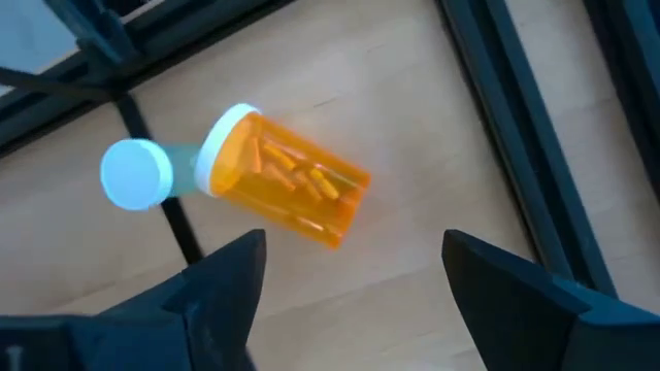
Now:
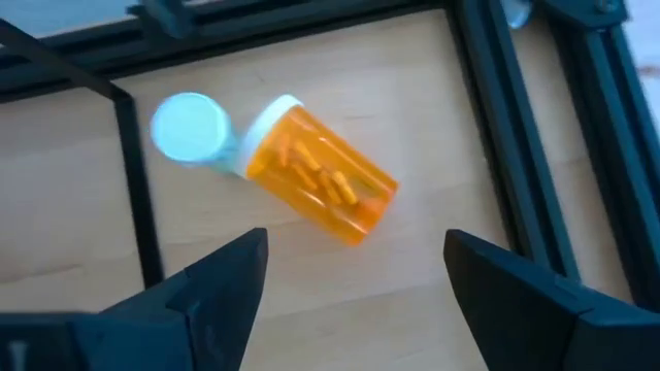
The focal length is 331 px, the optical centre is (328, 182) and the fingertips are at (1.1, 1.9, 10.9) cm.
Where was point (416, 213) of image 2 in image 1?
[402, 197]
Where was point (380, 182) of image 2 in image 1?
[346, 179]
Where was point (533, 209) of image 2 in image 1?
[536, 179]
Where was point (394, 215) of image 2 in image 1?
[378, 201]
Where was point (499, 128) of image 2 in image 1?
[486, 89]
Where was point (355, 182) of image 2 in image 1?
[327, 179]
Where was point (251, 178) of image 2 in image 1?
[219, 196]
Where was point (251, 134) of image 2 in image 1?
[204, 154]
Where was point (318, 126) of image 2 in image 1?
[274, 130]
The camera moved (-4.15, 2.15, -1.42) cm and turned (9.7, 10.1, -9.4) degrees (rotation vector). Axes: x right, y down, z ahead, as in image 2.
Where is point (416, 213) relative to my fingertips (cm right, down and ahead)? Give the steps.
Same point in image 1: (402, 197)
Lens distortion: small
With the camera's turn undone = (402, 197) rotated by (-9.7, -10.1, 9.4) degrees = (336, 260)
Parallax in x = 336 - 416 = -80 px
Pixels from centre = 336 - 328 = 8 px
Depth = (focal length * move right - pixels from centre * move ahead) / parallax = (331 * (-4.15) - 8 * (-1.42)) / (-80) = (-1373.65 - (-11.36)) / (-80) = -1362.29 / (-80) = 17.0 cm
Right of the camera = (x - centre x) * depth / focal length = (416 - 328) * 17.0 / 331 = 4.5 cm
Down from the camera = (y - centre y) * depth / focal length = (213 - 182) * 17.0 / 331 = 1.6 cm
Offset = (right, down, depth) - fingertips = (4.5, 1.6, 17.0) - (1.1, 1.9, 10.9) = (3.4, -0.3, 6.1) cm
Between the fingers? no
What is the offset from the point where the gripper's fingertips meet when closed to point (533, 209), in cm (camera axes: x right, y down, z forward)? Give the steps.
Same point in image 1: (536, 179)
Lens distortion: small
With the camera's turn undone = (536, 179) rotated by (-9.7, -10.1, 9.4) degrees = (459, 261)
Parallax in x = 459 - 533 = -74 px
Pixels from centre = 459 - 328 = 131 px
Depth = (focal length * move right - pixels from centre * move ahead) / parallax = (331 * (-4.15) - 131 * (-1.42)) / (-74) = (-1373.65 - (-186.02)) / (-74) = -1187.63 / (-74) = 16.0 cm
Right of the camera ≈ 10.1 cm
Down from the camera ≈ 1.3 cm
Offset = (right, down, depth) - fingertips = (10.1, 1.3, 16.0) - (1.1, 1.9, 10.9) = (9.0, -0.6, 5.1) cm
Between the fingers? no
